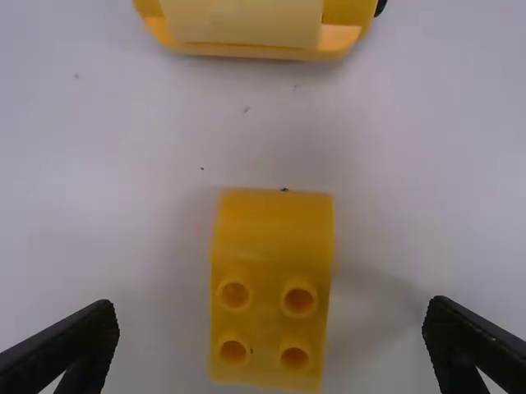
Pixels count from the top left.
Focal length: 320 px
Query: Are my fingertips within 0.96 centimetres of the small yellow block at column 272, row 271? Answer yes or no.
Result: No
